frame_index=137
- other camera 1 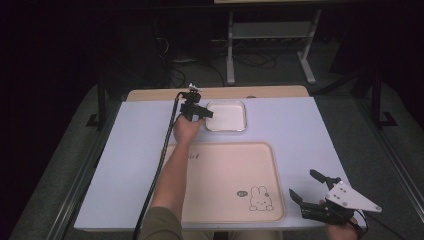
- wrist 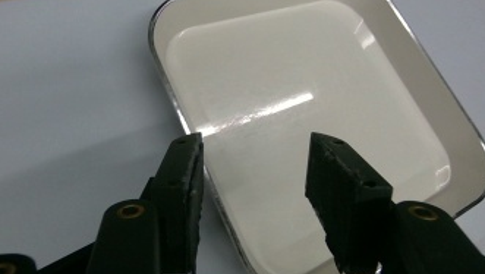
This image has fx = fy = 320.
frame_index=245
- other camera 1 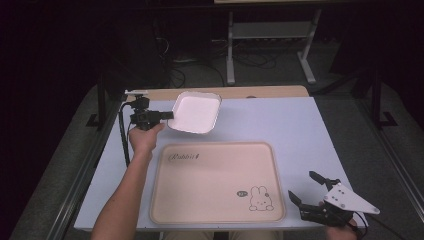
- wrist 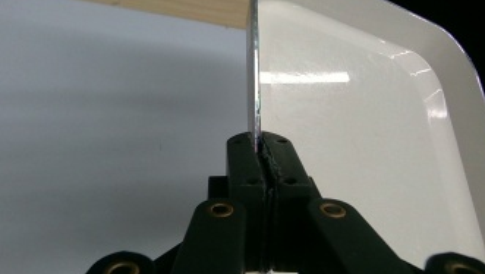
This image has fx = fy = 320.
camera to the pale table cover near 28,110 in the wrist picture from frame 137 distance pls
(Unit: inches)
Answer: Looks like 5.4 inches.
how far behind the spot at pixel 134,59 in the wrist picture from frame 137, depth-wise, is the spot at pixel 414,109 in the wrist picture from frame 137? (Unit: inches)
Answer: Close to 1.7 inches.
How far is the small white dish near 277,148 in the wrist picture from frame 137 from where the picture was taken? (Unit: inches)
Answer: Estimated at 6.6 inches.
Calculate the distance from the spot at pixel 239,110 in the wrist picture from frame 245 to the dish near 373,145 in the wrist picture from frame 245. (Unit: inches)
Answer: ~5.9 inches
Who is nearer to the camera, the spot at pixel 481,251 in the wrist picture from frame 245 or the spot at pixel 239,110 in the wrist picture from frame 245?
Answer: I'd say the spot at pixel 481,251 in the wrist picture from frame 245.
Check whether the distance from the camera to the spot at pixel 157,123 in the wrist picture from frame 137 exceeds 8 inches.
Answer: No
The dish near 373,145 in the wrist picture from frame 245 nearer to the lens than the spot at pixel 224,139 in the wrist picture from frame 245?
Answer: Yes
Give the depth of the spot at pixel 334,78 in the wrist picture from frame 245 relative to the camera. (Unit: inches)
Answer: It's 7.6 inches away.
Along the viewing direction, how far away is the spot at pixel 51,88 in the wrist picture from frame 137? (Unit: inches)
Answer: Approximately 5.7 inches.
